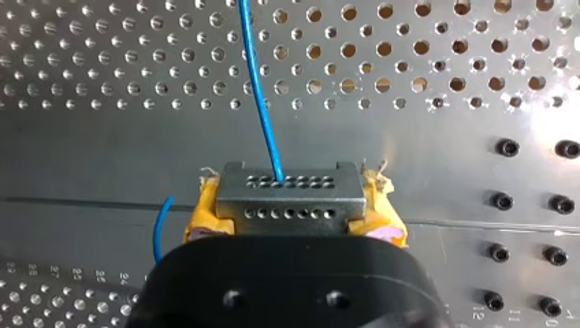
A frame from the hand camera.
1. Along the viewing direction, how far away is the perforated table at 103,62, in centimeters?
about 27.4 cm
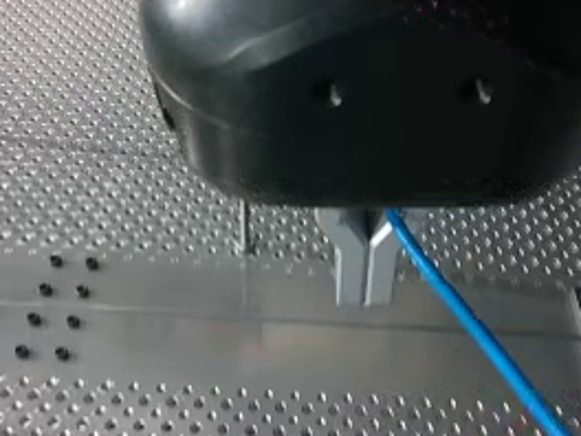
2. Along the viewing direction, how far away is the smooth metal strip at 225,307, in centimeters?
about 55.4 cm
